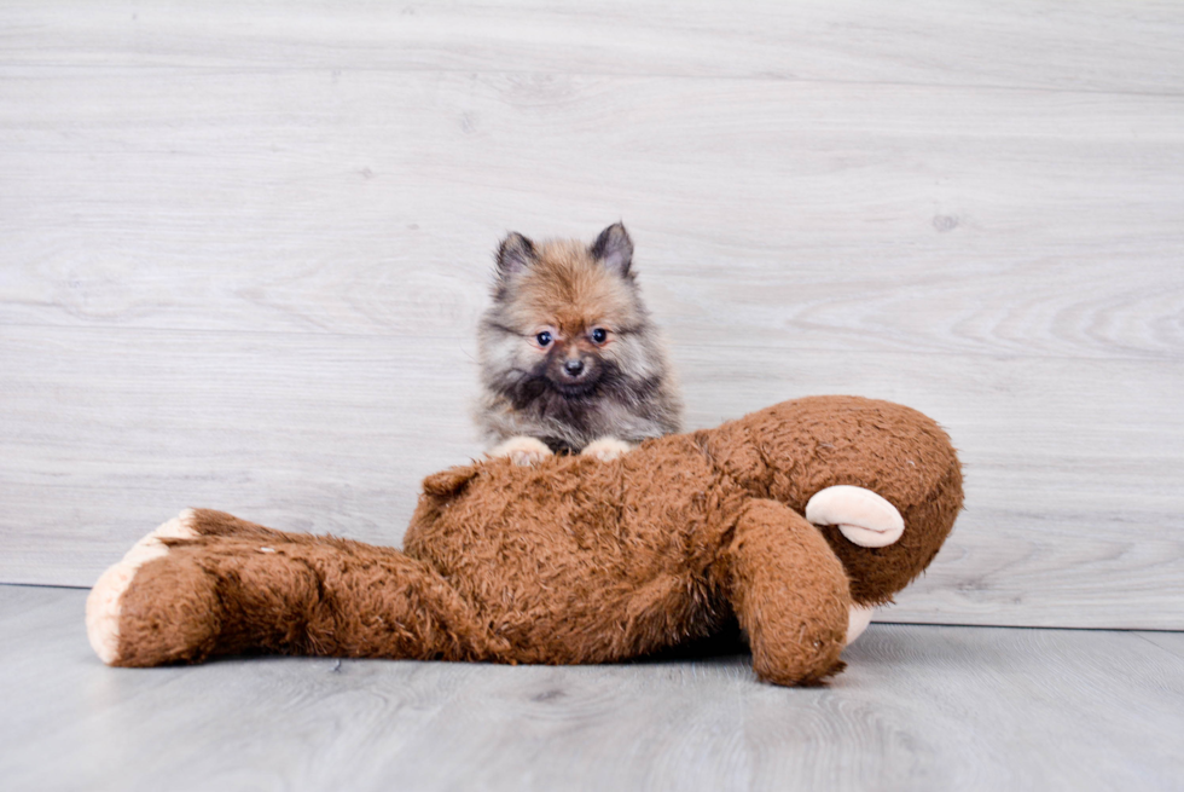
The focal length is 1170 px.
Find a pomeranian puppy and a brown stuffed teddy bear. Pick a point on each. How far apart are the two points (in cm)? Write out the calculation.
Pomeranian puppy: pixel (570, 352), depth ≈ 80.0 cm
Brown stuffed teddy bear: pixel (576, 554), depth ≈ 72.1 cm
Difference in the image plane ≈ 12.8 cm
Depth difference = 80.0 - 72.1 = 7.9 cm
Total distance = sqrt(difference in the image plane^2 + depth difference^2) = sqrt(12.8^2 + 7.9^2) = 15.0 cm
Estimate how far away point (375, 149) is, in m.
0.986
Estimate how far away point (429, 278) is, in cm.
98.1
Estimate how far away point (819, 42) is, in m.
0.982
